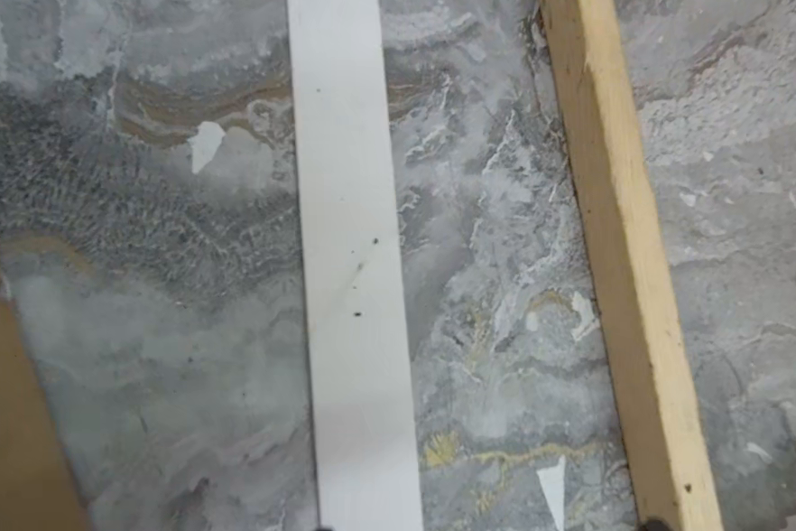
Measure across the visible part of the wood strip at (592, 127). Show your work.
True span ≈ 2.3 cm
Edge pixels: (565, 133), (636, 118)
Apparent span = √((636 - 565)² + (133 - 118)²) = 73 px
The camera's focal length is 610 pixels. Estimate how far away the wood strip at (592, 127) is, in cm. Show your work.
Distance = focal length × true span / apparent span = 610 × 2.3 / 73 = 19.2 cm
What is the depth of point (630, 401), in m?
0.186
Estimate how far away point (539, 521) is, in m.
0.174
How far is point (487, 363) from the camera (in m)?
0.176
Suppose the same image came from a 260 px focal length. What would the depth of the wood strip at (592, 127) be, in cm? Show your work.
Distance = focal length × true span / apparent span = 260 × 2.3 / 73 = 8.2 cm
